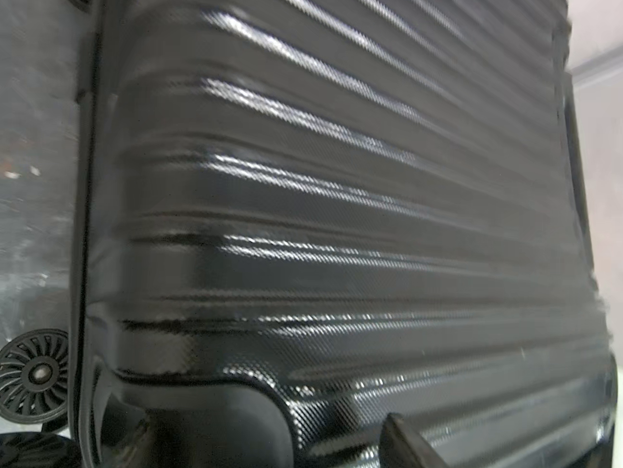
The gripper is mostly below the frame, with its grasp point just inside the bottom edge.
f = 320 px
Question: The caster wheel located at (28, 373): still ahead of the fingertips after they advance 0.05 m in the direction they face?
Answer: yes

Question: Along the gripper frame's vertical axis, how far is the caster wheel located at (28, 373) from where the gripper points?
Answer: down by 0.082 m

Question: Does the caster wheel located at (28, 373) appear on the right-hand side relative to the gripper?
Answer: no

